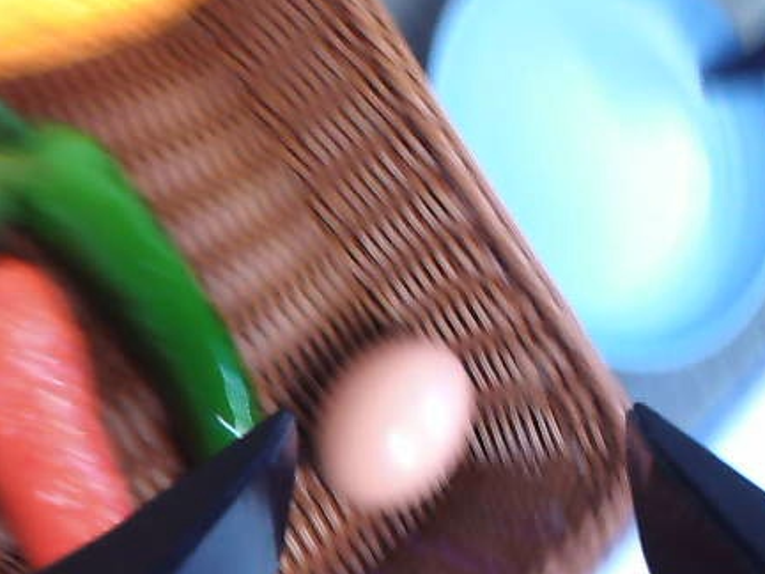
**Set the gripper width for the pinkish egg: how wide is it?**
Roughly 5.7 centimetres.

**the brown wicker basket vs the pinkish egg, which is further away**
Probably the brown wicker basket.

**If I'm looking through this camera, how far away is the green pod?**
Looks like 22.4 centimetres.

